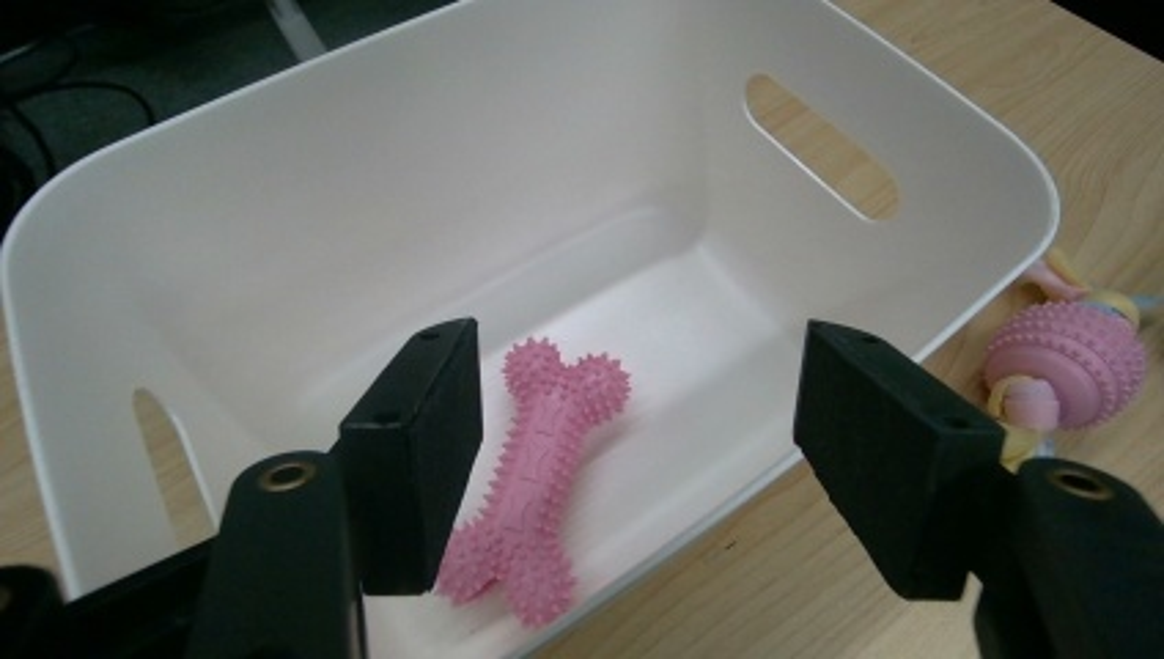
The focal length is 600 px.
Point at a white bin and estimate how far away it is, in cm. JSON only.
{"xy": [341, 207], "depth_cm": 23.1}
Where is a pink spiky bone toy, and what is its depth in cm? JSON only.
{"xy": [542, 465], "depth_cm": 24.2}
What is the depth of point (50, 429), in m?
0.138
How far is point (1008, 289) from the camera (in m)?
0.323
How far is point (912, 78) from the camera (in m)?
0.189
